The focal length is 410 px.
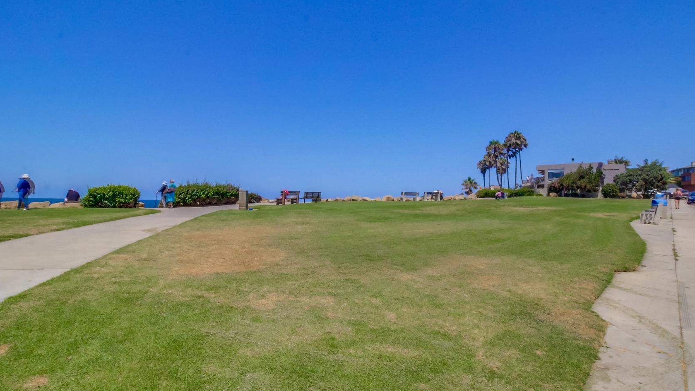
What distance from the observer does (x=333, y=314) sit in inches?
201

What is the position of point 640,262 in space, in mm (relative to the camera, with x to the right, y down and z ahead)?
(7038, 1628, 9444)

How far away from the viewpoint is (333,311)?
522cm

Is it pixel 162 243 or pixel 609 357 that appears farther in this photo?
pixel 162 243

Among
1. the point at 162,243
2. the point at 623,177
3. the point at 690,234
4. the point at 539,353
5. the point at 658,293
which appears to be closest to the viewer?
the point at 539,353

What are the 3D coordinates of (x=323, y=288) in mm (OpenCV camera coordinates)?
(-362, 1435, 6261)

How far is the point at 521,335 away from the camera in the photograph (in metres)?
4.68

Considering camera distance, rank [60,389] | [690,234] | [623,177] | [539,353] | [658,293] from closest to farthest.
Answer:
[60,389], [539,353], [658,293], [690,234], [623,177]

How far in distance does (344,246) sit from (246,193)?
11564 mm

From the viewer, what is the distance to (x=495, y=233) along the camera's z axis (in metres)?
13.4

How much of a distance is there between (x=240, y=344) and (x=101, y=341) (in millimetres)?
1333

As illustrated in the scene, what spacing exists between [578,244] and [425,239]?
14.5 feet

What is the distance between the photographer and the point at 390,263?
8221 millimetres

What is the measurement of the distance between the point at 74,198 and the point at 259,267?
63.8 ft

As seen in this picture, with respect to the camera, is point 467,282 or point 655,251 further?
point 655,251

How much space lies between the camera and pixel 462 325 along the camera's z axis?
16.1 feet

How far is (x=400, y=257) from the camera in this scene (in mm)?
8881

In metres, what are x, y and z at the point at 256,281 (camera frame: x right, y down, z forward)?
(-1.47, 1.39, 6.63)

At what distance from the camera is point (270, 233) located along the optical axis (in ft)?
39.6

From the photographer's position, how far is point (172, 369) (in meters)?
3.59

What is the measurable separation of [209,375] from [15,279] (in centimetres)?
456

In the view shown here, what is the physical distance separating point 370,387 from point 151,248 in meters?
7.10

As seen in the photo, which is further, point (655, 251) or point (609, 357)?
point (655, 251)
